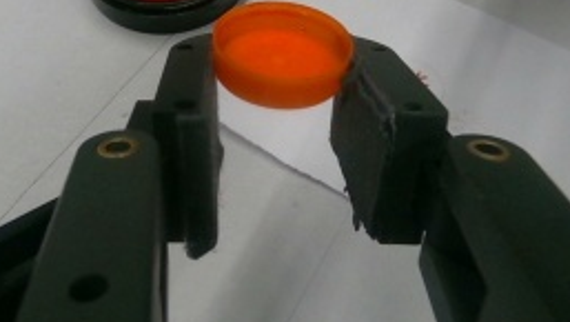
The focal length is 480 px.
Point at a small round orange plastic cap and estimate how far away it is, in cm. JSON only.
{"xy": [285, 47], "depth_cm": 8.6}
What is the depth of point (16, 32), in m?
0.192
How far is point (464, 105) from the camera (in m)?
0.176
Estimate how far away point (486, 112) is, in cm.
17.5
